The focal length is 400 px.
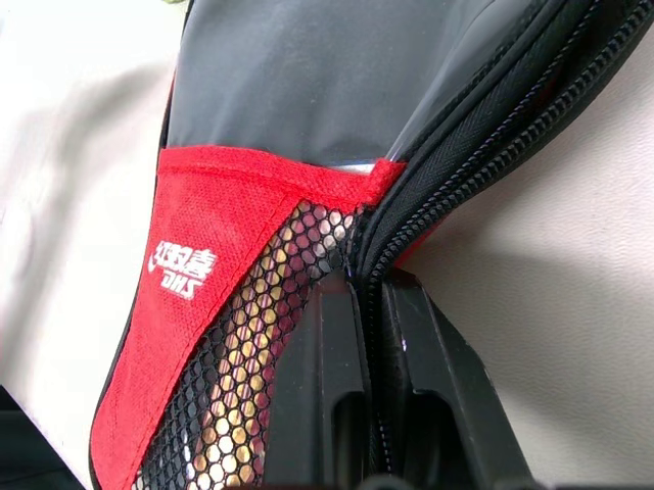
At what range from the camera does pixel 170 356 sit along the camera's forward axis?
4.81 inches

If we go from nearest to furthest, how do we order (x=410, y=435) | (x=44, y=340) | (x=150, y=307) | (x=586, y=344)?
(x=410, y=435)
(x=586, y=344)
(x=150, y=307)
(x=44, y=340)

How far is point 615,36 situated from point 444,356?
6.2 centimetres

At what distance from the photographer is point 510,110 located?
0.071 m

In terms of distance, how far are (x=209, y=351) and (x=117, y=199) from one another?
7.89 inches

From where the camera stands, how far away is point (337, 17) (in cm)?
12.1

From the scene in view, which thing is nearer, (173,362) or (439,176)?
(439,176)

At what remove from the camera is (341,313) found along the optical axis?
72 millimetres

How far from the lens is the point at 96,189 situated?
290mm

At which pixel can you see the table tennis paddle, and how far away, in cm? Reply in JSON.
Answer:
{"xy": [269, 325], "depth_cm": 10.4}

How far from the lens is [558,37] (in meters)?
0.069

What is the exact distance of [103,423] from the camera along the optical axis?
164 millimetres

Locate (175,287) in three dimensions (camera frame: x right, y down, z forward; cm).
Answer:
(-4.6, 1.3, 12.7)

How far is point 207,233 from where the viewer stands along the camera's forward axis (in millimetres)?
123

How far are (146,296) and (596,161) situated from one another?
139 mm

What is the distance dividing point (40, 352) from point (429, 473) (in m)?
0.274

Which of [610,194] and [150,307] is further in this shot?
[150,307]

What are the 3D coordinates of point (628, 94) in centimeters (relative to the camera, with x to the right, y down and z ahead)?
(7.1, -3.5, 9.1)
